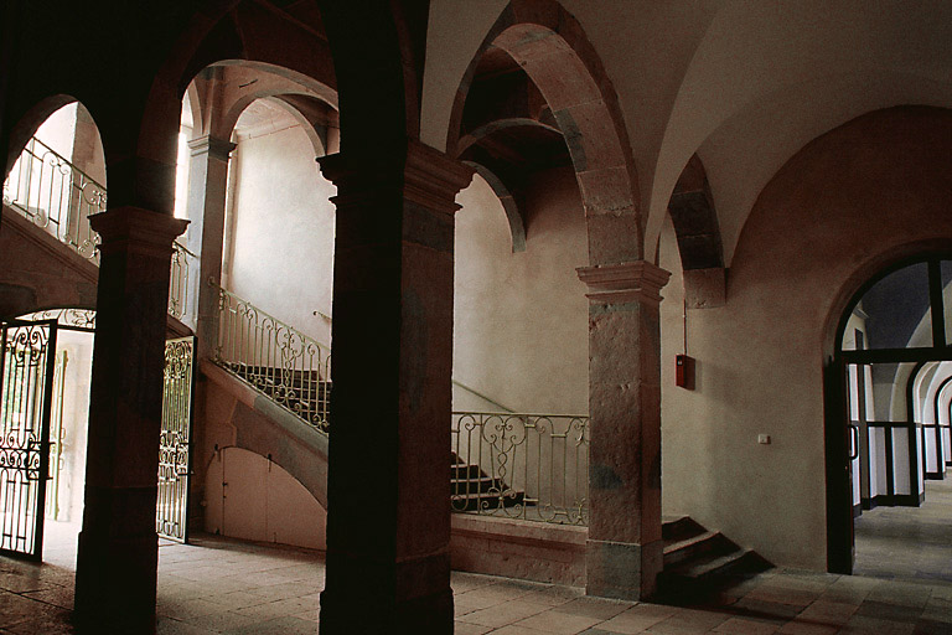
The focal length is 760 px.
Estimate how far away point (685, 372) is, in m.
8.18
